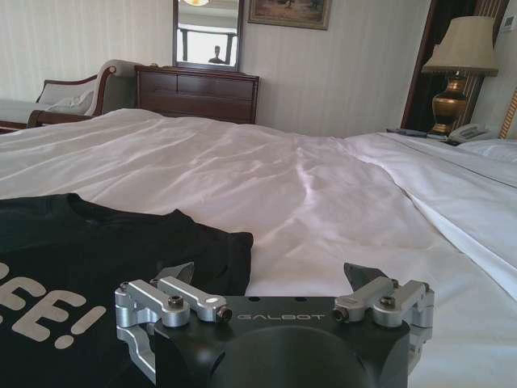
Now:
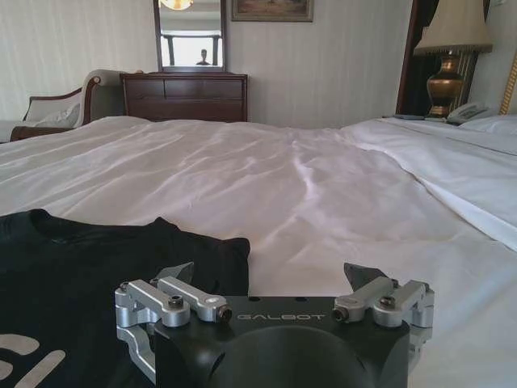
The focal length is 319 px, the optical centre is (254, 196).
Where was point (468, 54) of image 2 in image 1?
[475, 76]
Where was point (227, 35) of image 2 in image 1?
[242, 36]
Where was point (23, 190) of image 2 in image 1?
[53, 174]
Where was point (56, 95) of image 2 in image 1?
[70, 81]
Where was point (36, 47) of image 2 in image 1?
[55, 32]
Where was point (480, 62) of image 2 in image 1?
[485, 85]
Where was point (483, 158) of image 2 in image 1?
[467, 181]
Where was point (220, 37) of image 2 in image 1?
[234, 35]
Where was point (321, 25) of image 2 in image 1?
[335, 34]
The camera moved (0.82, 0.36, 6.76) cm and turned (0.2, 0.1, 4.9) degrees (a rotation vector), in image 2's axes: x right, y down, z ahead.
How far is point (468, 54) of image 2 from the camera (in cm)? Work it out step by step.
In image 1: (475, 76)
Lens distortion: small
Without the rotation = (475, 76) rotated by (-0.2, -0.1, -4.9) degrees = (463, 59)
Disparity in x = 463 − 468 = -5 px, too small to triangulate
Estimated depth ≈ 205.9 cm
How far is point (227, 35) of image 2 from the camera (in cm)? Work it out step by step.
In image 1: (242, 36)
Lens distortion: small
Without the rotation = (242, 36) rotated by (-0.2, -0.1, -4.9) degrees = (228, 39)
Disparity in y = 39 − 35 = 4 px, too small to triangulate
Estimated depth ≈ 315.1 cm
